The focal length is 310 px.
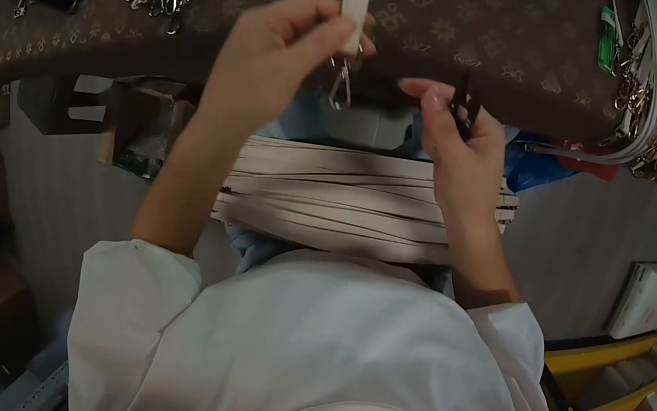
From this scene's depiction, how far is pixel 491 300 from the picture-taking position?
0.893ft

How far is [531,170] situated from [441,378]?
945 mm

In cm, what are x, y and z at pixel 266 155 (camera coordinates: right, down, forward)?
(-8.6, -6.9, 41.0)

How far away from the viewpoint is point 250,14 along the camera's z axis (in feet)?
0.492

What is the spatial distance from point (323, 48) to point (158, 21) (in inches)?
7.78

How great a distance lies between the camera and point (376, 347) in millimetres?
213

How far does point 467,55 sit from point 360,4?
0.114m

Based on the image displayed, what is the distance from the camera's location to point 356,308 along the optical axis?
0.763 feet

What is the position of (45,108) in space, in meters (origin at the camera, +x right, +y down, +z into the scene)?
(-0.765, -0.244, 0.519)

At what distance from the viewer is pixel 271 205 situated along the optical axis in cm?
38.3

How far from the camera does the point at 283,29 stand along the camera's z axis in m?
0.159

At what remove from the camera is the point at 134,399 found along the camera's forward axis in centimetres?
13.7

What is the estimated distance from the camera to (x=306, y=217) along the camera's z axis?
371 mm

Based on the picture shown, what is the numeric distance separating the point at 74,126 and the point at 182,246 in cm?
83.0

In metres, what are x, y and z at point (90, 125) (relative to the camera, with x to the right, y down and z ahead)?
(-0.802, -0.255, 0.766)

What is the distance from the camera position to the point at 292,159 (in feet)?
1.321
